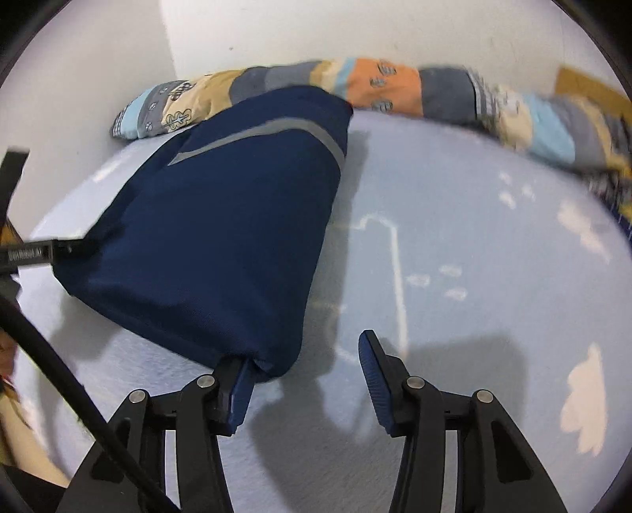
3D dist the point at column 443, row 88 to the point at column 420, row 86 = 4.9 cm.
the point at column 257, row 362 to the point at column 207, row 171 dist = 13.8 cm.
line length the point at column 499, row 298 to the point at column 305, row 280 = 13.8 cm.
